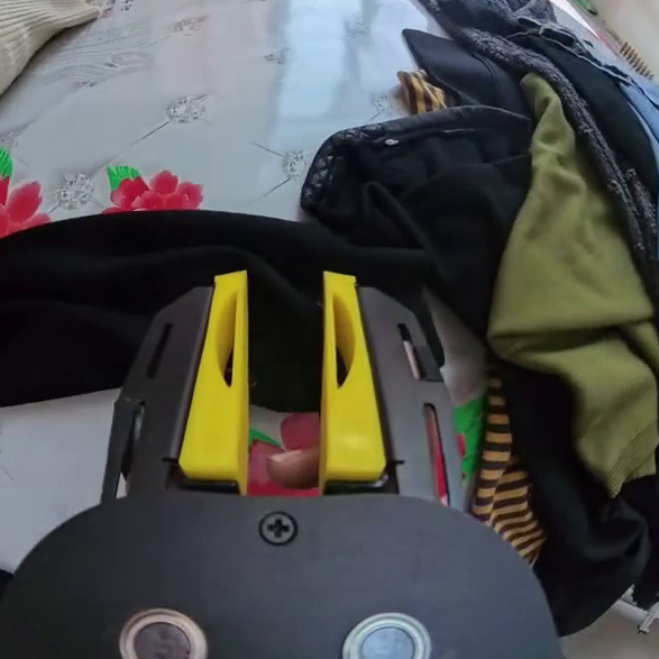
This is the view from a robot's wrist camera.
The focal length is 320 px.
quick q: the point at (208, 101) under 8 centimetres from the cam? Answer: nope
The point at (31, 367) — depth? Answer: I'd estimate 14.0 centimetres.
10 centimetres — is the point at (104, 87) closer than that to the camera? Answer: nope
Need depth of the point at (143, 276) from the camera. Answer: I'd say 15.2 centimetres.
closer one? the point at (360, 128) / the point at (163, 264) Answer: The point at (163, 264) is the nearer one.
